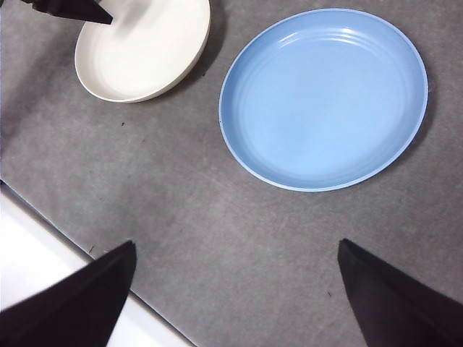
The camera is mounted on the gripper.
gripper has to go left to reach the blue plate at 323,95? nope
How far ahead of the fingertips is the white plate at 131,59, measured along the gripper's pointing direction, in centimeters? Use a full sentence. The along-axis distance from the fingertips to the white plate at 131,59 works out to 35.7 cm.
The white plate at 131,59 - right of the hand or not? nope
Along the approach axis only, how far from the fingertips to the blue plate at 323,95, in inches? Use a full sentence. Moving straight along its axis, the tool tip reaches the level of the blue plate at 323,95 after 9.6 in.
